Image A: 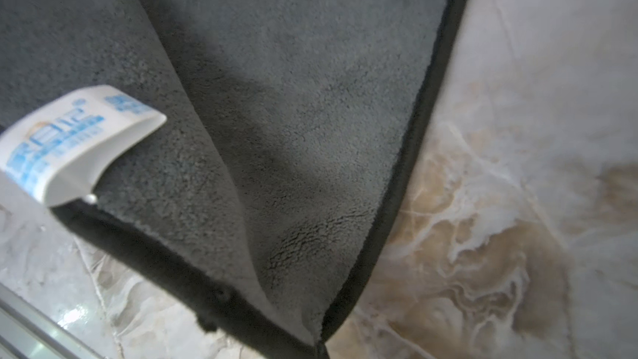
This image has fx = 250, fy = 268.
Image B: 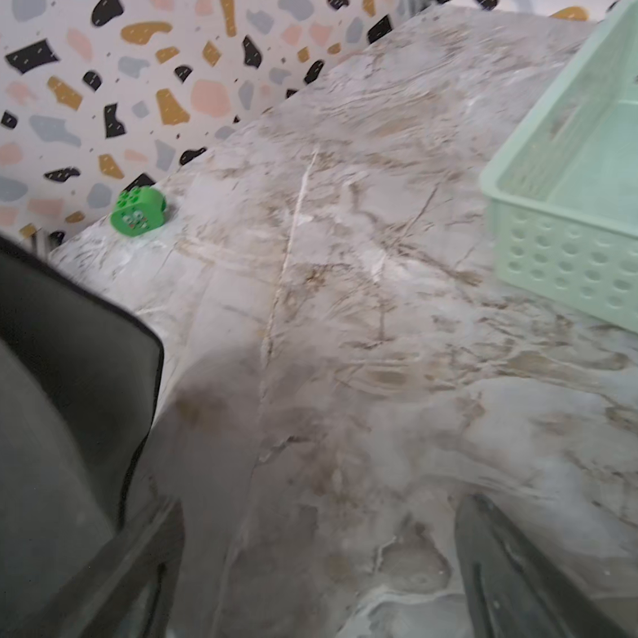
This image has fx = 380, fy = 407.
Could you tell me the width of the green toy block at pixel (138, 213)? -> 0.068 meters.
